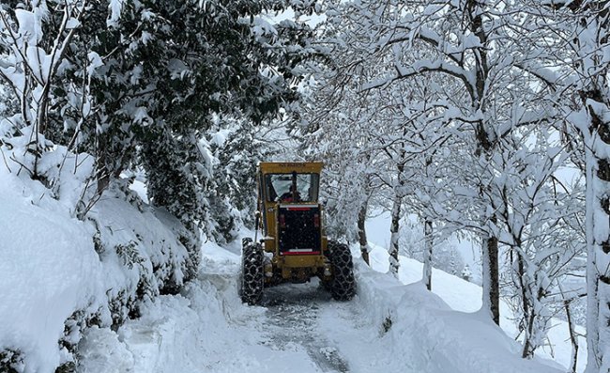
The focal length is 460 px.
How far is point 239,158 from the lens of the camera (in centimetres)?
2200

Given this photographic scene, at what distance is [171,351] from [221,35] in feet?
13.9

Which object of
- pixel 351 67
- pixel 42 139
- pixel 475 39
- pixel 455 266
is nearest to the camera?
pixel 42 139

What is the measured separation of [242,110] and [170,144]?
1.71 meters

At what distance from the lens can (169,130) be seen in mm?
8109

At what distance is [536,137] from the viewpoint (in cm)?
690

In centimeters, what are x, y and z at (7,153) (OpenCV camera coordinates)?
(-299, -33, 459)

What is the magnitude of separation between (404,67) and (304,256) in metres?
4.30

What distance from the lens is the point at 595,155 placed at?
382 centimetres

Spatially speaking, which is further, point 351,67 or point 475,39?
point 351,67

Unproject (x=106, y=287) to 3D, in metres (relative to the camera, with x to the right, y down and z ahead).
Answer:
(-2.00, 1.02, 4.61)

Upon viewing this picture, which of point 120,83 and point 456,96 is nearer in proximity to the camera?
point 120,83

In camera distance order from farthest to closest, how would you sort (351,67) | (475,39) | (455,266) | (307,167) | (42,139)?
1. (455,266)
2. (307,167)
3. (351,67)
4. (475,39)
5. (42,139)

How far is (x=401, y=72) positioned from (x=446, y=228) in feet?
8.42

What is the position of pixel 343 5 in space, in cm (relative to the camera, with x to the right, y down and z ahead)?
(62, -289, 729)

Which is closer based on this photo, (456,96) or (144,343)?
(144,343)

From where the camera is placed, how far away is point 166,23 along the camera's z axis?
6.14 meters

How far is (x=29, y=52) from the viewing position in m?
4.70

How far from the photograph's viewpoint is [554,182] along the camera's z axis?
522cm

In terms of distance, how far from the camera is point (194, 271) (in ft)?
30.0

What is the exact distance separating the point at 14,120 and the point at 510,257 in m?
5.93

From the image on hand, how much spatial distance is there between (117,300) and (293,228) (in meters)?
4.91

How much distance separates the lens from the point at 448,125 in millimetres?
6922
